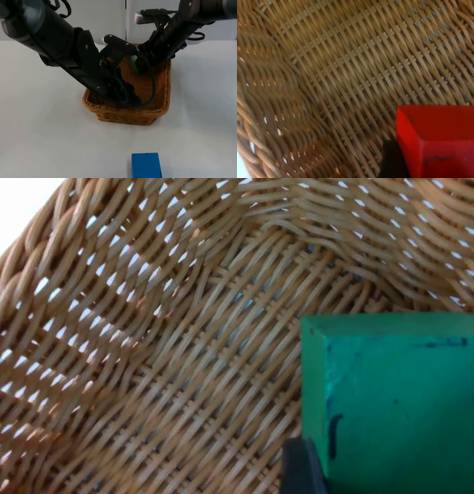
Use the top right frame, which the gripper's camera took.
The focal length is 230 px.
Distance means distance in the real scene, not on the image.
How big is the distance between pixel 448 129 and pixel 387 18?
11.0cm

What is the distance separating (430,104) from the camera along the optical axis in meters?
0.155

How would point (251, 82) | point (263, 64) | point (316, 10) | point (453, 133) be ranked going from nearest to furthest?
point (453, 133)
point (251, 82)
point (263, 64)
point (316, 10)

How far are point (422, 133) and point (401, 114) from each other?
0.069 feet

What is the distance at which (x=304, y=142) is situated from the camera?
0.137 metres

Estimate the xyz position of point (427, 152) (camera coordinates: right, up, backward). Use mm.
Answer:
(24, -20, -78)

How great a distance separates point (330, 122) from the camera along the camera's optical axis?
0.158 m

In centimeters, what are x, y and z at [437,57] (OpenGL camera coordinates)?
(5.6, 2.5, -16.0)

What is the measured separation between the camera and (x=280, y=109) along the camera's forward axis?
136mm

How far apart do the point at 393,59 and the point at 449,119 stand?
3.15 inches

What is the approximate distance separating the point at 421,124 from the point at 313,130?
0.082 m

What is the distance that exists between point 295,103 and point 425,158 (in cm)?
9.9

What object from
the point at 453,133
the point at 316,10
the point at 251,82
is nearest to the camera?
the point at 453,133

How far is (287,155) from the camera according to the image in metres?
0.117

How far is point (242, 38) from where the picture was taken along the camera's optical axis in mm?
146

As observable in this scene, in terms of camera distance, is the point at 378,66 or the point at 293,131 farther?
the point at 378,66

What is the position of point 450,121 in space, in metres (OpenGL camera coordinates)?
(0.037, -0.011, -0.090)

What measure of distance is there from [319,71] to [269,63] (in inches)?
1.32

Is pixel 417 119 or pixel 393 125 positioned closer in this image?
pixel 417 119

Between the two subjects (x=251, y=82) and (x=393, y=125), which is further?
(x=393, y=125)

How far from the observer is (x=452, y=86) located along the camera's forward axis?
155 mm

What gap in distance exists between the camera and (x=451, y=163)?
79 millimetres

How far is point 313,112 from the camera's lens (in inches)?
6.18
